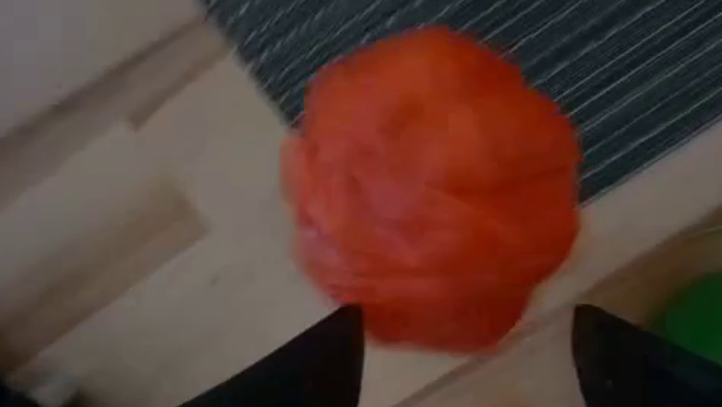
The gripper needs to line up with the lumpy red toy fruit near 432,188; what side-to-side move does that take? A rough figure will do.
left: 1cm
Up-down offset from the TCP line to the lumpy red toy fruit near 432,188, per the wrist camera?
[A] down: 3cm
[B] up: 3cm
B
